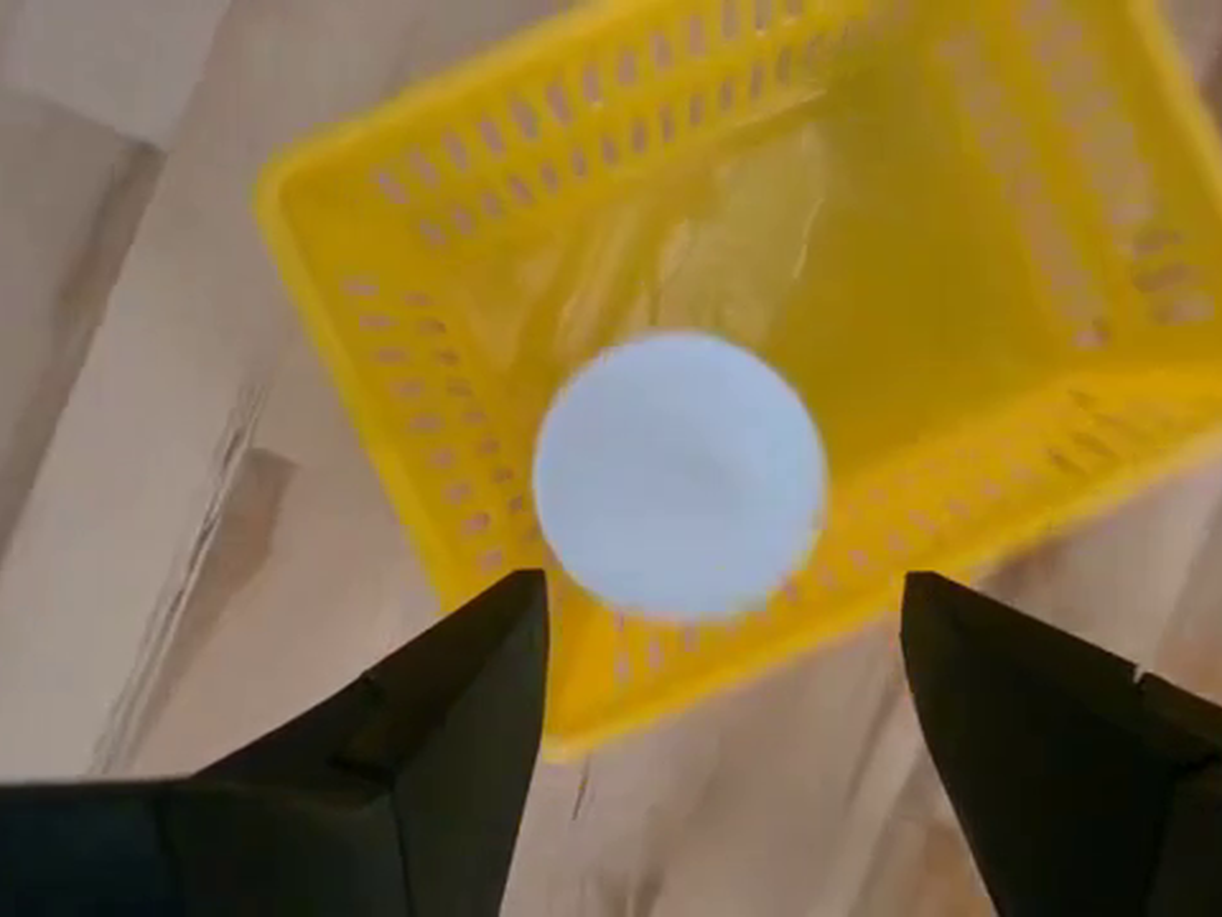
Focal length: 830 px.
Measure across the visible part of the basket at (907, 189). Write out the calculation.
Actual size ≈ 15.1 cm
Opposite edges: (385, 480), (1190, 86)
Size in pixels = √((1190 − 385)² + (480 − 86)²) = 896 px
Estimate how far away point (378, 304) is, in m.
0.155
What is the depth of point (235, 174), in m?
0.193
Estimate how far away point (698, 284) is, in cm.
19.3
